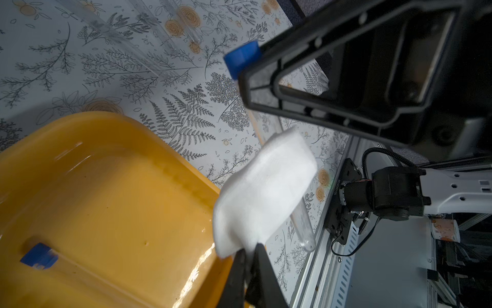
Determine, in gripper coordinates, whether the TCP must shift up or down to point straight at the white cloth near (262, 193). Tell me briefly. It's up.
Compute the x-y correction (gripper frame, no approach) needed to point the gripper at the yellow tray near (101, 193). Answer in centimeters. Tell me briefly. It's 16.1 cm left and 3.4 cm down.
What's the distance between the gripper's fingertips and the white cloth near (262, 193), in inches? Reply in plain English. Straight-line range from the fingertips to the white cloth near (262, 193): 1.2 in.
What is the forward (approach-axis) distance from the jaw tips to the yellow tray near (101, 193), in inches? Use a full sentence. In the gripper's forward direction, the gap from the tips to the yellow tray near (101, 193) measures 3.5 in.
